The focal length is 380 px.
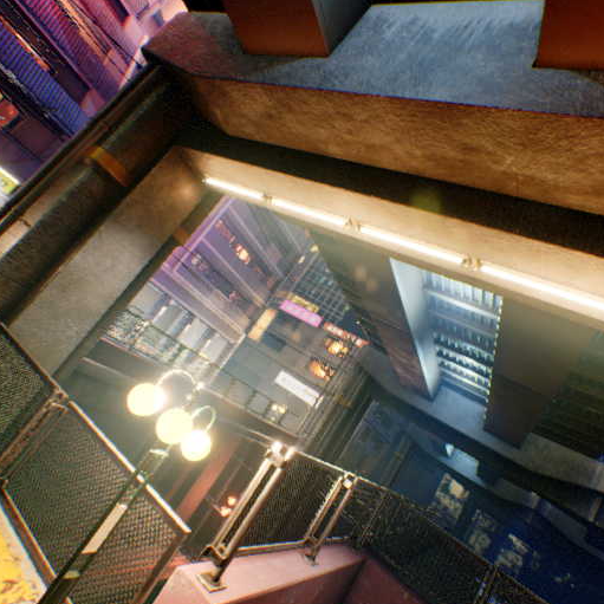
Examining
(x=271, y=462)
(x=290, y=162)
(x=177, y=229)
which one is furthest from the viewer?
(x=177, y=229)

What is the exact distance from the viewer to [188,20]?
9613 mm

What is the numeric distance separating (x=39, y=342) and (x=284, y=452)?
308 inches

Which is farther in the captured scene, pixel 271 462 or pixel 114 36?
pixel 114 36

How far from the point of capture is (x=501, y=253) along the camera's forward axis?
568cm

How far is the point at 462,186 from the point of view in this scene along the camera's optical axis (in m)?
5.90

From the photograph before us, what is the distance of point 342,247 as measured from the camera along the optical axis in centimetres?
1258

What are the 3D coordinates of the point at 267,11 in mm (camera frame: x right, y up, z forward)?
(-555, 4888, 6517)

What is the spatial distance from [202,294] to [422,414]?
18.3 m

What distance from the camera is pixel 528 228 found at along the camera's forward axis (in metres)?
5.14

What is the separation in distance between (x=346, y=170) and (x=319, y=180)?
539mm

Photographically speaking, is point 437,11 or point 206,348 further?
point 206,348

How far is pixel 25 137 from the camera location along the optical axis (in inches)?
742

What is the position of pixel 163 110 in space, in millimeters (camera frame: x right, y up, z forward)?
(-3347, 4672, 9571)

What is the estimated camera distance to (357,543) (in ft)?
23.9

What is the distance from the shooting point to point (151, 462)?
3.46 metres

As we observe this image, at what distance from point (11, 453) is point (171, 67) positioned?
821cm

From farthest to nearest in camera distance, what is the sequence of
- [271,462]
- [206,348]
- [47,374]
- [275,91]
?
1. [206,348]
2. [275,91]
3. [47,374]
4. [271,462]

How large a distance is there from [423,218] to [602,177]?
93.6 inches

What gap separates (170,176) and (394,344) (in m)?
12.7

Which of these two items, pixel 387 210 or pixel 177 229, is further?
pixel 177 229

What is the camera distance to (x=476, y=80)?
4.88 meters

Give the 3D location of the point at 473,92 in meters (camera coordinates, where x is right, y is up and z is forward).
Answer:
(2.22, 2.69, 4.80)
